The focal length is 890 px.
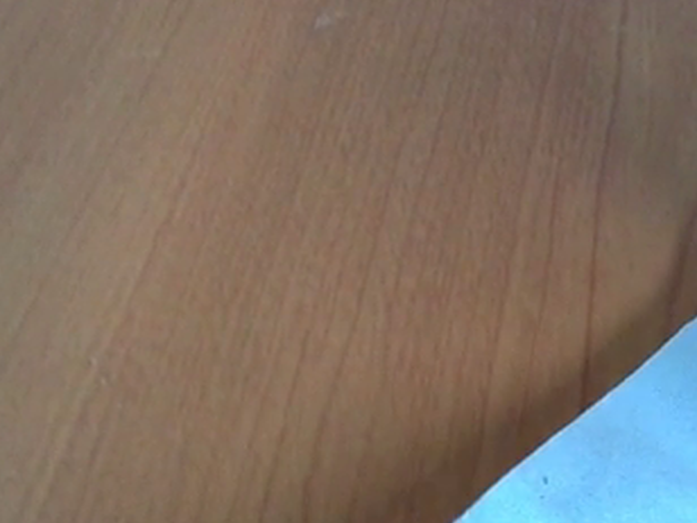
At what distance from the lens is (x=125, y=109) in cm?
19.7

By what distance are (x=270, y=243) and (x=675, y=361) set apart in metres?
0.081

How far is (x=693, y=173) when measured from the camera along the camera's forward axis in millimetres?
180

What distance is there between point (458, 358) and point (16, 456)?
0.081 metres

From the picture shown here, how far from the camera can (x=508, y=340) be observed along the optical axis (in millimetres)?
166

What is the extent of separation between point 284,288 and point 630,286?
0.222ft

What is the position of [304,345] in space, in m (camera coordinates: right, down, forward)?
(-0.008, 0.016, 0.169)

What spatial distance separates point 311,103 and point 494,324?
64 millimetres

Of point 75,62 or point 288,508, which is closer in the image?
point 288,508

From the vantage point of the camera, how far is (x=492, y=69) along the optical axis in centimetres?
19.7

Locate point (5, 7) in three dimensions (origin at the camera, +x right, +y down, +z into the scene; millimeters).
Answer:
(-77, -57, 214)

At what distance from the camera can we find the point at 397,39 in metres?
0.202

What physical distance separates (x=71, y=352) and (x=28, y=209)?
0.034 m

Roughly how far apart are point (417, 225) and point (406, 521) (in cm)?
5.9

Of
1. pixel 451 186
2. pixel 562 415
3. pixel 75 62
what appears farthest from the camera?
pixel 75 62

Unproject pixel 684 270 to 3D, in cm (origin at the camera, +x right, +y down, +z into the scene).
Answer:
(6.7, 0.2, 17.0)

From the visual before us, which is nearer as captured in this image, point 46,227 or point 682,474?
point 682,474

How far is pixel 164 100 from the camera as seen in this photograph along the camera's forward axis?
0.198m

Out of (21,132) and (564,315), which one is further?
(21,132)

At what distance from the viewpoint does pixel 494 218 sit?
0.586 ft

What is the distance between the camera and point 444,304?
6.70 inches

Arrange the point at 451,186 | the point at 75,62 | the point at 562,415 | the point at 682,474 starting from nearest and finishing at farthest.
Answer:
1. the point at 682,474
2. the point at 562,415
3. the point at 451,186
4. the point at 75,62

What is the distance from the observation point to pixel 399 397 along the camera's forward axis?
0.162 meters
